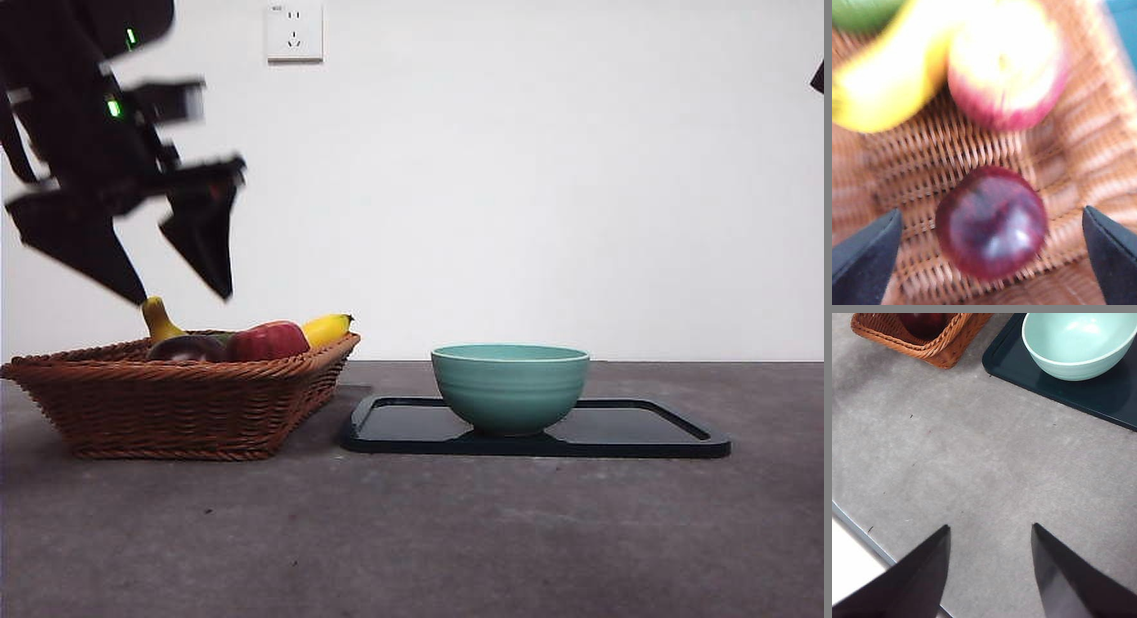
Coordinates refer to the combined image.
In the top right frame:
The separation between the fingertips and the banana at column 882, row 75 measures 0.102 m.
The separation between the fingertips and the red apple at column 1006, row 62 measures 0.085 m.
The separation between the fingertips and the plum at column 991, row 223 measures 0.033 m.
